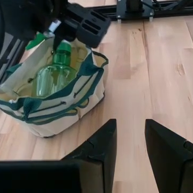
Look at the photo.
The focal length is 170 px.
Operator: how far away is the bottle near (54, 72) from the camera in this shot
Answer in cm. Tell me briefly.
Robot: The distance from the camera to the bottle near (54, 72) is 30.2 centimetres.
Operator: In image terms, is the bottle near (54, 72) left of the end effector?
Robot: Yes.
